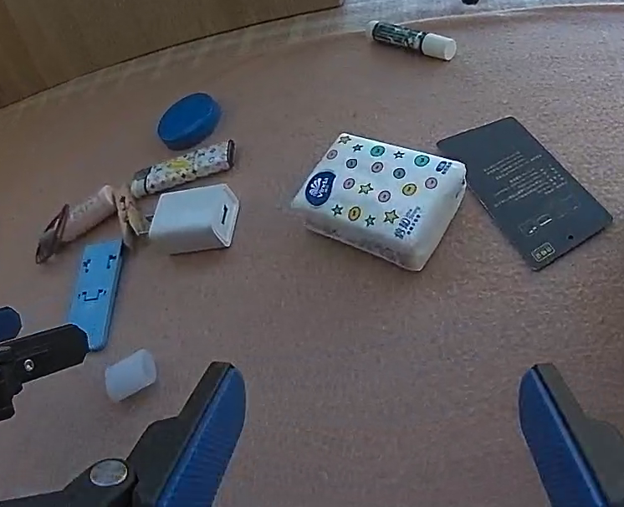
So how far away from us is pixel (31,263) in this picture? About 376 mm
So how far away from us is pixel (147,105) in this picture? About 432 mm
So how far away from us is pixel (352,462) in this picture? About 211 mm
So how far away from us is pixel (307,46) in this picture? About 390 mm
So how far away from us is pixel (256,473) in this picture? About 224 mm
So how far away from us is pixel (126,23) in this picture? About 470 mm
